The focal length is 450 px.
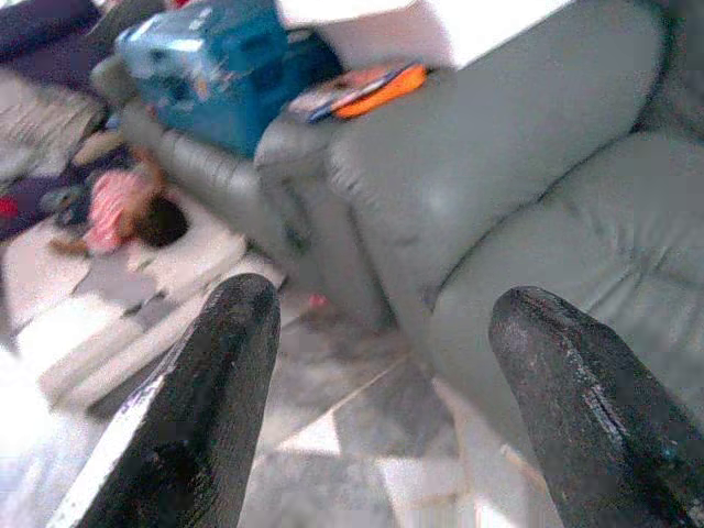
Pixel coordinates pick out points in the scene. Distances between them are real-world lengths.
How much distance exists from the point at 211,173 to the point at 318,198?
1.311ft

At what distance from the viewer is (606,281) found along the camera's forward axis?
49.9 centimetres

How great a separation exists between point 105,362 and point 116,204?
0.472 m

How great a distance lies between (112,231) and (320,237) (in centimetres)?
73.6

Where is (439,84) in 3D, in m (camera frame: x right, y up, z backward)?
(0.121, 0.251, -0.637)

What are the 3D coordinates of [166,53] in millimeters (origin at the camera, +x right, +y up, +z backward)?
(-387, 426, -922)

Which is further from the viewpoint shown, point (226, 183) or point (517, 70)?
point (226, 183)

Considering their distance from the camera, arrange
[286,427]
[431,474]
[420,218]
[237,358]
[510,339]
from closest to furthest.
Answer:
[237,358] → [510,339] → [420,218] → [431,474] → [286,427]

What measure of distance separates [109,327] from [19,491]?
44.7 centimetres

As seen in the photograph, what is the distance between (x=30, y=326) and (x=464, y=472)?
3.630ft

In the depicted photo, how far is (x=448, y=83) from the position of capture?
0.636 meters

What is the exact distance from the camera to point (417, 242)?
54.3cm

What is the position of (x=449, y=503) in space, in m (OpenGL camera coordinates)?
(0.167, -0.428, -0.785)

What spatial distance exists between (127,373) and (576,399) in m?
1.211

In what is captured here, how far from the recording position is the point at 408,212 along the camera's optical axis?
540 millimetres

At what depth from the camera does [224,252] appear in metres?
1.140

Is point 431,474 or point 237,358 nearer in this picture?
point 237,358

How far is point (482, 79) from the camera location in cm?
63.1

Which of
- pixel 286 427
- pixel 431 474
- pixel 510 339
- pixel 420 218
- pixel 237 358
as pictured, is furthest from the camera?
pixel 286 427

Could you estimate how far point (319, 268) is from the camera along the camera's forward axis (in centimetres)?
97.2

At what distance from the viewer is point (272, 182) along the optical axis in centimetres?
79.9

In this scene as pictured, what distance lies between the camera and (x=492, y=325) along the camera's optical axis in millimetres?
104
